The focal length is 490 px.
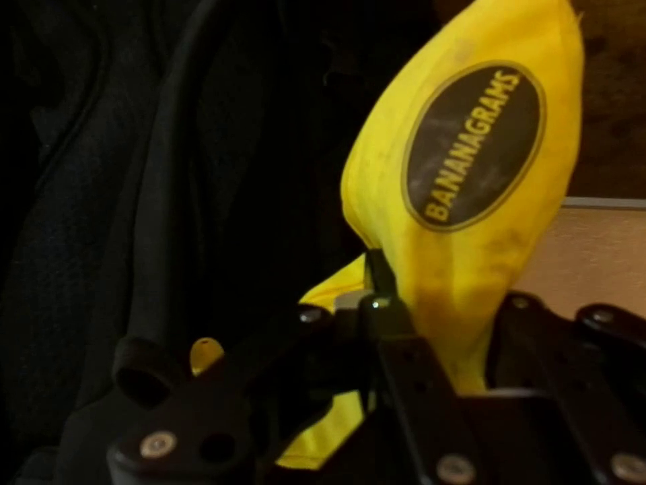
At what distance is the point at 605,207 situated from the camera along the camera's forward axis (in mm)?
397

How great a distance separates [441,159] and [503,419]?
0.200 feet

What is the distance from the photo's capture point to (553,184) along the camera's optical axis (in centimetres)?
11.6

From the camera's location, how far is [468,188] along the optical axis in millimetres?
118

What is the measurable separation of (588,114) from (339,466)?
0.364 m

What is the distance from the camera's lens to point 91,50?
0.345 meters

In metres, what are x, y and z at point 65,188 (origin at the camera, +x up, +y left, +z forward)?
(0.032, 0.154, 0.301)

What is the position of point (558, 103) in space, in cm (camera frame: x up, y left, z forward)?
(3.2, -5.5, 11.3)

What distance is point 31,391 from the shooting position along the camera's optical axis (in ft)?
0.815

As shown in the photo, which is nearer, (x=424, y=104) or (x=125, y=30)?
(x=424, y=104)

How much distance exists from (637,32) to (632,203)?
0.132m

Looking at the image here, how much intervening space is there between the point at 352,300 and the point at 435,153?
0.045m

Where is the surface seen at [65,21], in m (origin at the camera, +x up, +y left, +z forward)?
(0.155, 0.180, 0.351)

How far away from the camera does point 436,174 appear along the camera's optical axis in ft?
0.394

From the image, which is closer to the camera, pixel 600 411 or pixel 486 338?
pixel 600 411

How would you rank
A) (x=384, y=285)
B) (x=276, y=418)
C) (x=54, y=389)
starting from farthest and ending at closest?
(x=54, y=389) > (x=384, y=285) > (x=276, y=418)

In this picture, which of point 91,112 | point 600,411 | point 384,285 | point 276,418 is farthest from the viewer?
point 91,112

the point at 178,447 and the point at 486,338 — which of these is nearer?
the point at 178,447

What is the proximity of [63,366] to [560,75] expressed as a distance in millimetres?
249

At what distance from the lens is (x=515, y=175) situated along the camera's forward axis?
115 millimetres

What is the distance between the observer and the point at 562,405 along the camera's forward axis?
0.275ft

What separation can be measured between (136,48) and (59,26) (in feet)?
0.220

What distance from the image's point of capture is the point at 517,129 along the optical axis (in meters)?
0.114
